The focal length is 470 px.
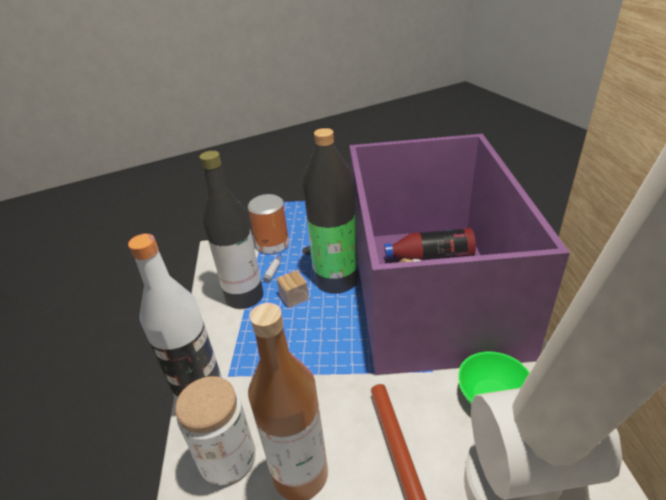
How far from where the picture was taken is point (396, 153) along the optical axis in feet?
3.038

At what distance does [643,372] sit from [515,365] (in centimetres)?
40.8

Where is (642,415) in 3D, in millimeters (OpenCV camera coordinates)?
(651, 347, 991)

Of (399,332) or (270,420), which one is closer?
(270,420)

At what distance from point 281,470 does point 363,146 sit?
1.944 ft

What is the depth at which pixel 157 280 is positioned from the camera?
1.930 feet

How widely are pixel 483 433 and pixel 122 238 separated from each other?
2.443 m

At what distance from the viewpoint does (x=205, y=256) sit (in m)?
1.037

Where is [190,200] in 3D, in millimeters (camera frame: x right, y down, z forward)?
(-860, -297, 2849)

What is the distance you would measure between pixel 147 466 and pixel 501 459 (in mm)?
1376

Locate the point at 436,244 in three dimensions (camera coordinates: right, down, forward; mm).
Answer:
(202, -11, 919)

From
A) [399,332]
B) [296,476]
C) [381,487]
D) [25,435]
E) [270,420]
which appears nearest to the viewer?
[270,420]

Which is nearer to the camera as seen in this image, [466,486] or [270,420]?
[270,420]

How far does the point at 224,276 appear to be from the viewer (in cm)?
85.0

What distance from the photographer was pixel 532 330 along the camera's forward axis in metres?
0.707

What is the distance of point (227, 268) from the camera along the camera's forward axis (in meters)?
0.835

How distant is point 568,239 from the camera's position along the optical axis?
1.182m

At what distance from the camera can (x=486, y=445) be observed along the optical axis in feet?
1.750

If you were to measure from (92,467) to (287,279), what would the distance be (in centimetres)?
115.1

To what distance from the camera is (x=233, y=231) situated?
792 millimetres

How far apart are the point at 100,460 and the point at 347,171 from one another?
1373mm

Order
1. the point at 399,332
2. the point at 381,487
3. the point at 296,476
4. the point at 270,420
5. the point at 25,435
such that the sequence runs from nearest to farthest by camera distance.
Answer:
the point at 270,420 → the point at 296,476 → the point at 381,487 → the point at 399,332 → the point at 25,435
